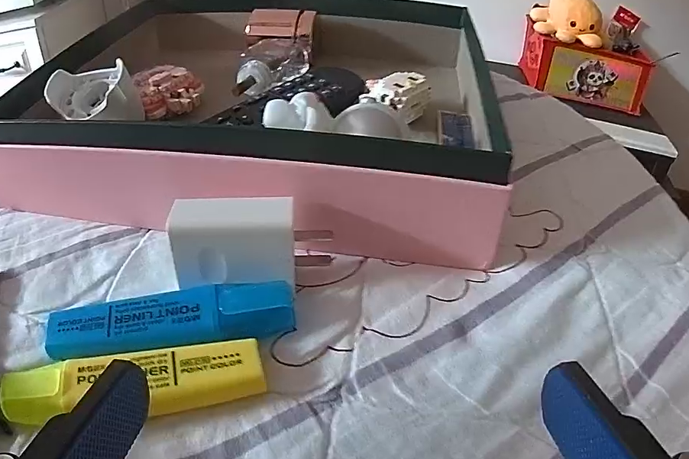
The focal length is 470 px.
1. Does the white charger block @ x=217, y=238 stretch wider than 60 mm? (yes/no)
no
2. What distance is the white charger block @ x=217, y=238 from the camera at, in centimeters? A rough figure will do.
roughly 17 cm
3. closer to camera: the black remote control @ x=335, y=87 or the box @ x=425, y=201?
the box
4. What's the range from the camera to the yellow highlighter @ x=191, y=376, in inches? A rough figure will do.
roughly 6 in
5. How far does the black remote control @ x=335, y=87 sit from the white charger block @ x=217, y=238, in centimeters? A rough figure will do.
roughly 15 cm
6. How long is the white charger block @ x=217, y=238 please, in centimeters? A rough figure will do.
roughly 5 cm
